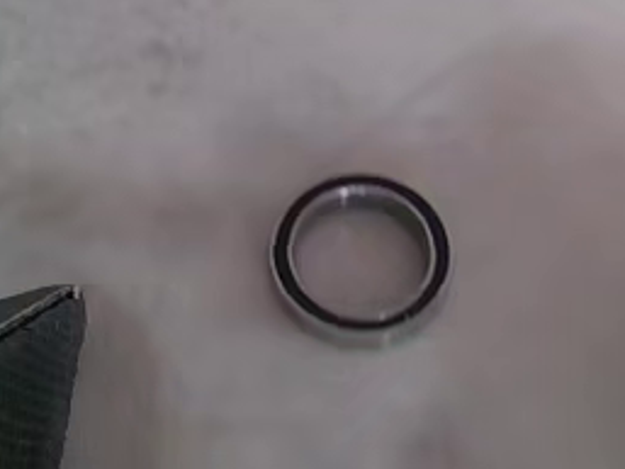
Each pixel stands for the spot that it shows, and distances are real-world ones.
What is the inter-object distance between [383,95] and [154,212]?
0.031m

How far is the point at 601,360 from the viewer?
0.341ft

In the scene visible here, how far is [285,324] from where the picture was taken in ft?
0.346

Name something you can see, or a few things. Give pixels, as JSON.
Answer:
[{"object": "small metal ring", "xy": [363, 258]}]

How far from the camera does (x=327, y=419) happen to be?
0.332 feet

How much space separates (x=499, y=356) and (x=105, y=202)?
0.047 metres

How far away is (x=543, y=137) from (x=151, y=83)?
48 millimetres

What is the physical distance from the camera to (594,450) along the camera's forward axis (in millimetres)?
100

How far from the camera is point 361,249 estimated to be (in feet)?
0.361

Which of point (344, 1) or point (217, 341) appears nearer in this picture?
point (217, 341)

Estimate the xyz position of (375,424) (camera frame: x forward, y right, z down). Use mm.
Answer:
(101, 7, 20)

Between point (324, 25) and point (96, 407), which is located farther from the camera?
point (324, 25)

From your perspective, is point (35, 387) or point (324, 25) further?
point (324, 25)

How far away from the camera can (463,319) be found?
106mm

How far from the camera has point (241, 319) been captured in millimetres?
105

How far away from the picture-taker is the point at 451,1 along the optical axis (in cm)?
12.5

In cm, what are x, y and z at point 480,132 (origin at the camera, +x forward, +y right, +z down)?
(11.6, 2.0, -1.2)
